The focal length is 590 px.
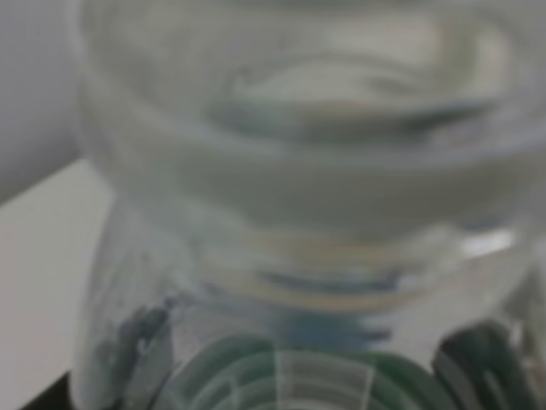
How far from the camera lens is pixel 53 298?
217mm

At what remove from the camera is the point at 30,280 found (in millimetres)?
225

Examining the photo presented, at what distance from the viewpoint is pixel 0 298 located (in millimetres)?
219

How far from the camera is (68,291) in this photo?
0.719 ft

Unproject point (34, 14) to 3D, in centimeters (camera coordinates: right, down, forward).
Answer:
(-12.4, -9.9, 30.7)

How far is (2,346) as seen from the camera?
0.202 m

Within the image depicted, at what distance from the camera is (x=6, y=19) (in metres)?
0.300

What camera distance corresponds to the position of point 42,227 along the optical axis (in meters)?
0.249

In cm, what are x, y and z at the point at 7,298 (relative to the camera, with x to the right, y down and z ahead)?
(-9.9, 3.5, 21.9)

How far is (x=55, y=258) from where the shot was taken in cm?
23.4

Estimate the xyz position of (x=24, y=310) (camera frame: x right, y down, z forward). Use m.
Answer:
(-0.090, 0.038, 0.214)

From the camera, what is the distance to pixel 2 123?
30.6 centimetres

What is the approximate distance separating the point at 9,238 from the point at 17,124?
0.091 meters
